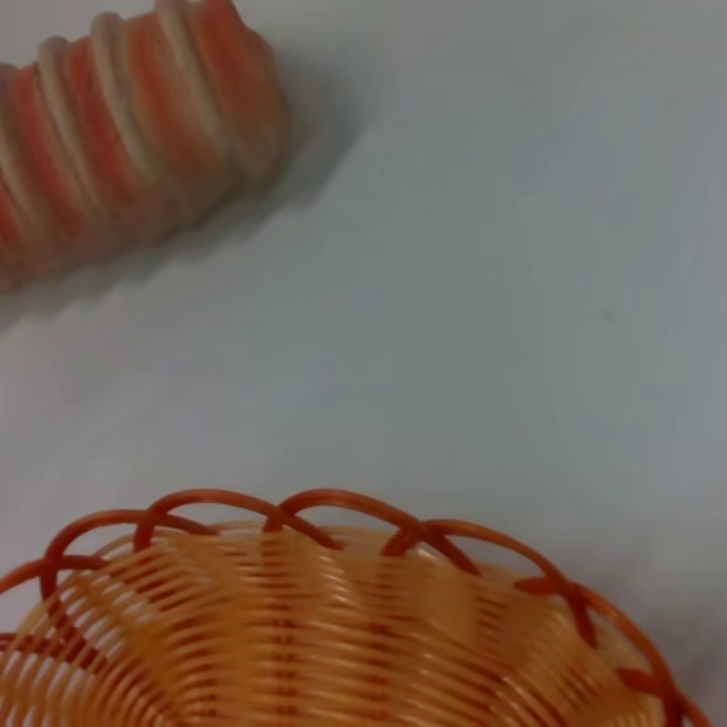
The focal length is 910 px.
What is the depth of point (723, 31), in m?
0.26
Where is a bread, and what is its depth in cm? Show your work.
Location: (84, 123)
Opposite edges: (51, 38), (126, 249)
Size in the image = √((126 − 51)² + (249 − 38)²) = 224 px
Actual size ≈ 6.3 cm
Distance = focal length × actual size ÷ size in the image = 910 × 6.3 ÷ 224 = 25.6 cm
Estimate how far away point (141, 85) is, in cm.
25.5
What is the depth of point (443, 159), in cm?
26.7
